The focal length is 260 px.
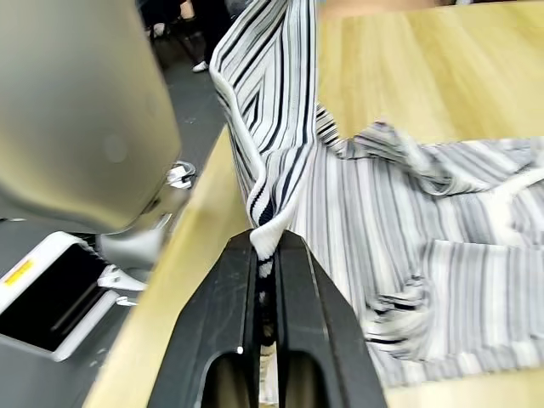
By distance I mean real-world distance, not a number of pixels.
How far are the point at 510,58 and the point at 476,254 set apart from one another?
401mm

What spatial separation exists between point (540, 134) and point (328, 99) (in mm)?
265

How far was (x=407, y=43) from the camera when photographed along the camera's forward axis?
481 mm

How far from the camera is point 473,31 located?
470mm

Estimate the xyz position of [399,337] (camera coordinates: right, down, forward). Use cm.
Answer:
(8.8, 8.2, 17.9)

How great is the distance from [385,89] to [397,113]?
0.068 meters

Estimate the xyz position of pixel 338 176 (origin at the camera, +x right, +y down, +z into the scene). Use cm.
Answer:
(7.3, -4.6, 28.2)

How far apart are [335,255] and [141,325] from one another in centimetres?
17.6

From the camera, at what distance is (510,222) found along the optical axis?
0.215 m

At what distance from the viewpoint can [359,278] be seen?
208 millimetres

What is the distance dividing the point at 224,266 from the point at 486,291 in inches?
8.32

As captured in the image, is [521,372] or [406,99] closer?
[521,372]

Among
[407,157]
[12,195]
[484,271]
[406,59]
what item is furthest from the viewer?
[406,59]

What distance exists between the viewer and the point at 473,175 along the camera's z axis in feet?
0.826

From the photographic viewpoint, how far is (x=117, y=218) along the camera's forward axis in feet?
0.715

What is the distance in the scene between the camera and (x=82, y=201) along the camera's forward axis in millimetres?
190

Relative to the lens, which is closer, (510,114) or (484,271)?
(484,271)

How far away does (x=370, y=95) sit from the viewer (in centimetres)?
39.4

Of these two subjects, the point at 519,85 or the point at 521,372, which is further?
the point at 519,85

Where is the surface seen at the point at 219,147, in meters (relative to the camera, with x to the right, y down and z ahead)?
(-0.075, -0.102, 0.370)

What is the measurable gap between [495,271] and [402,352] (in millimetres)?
98

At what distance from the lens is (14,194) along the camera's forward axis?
158mm

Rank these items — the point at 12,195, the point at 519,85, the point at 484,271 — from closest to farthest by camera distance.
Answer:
the point at 12,195, the point at 484,271, the point at 519,85
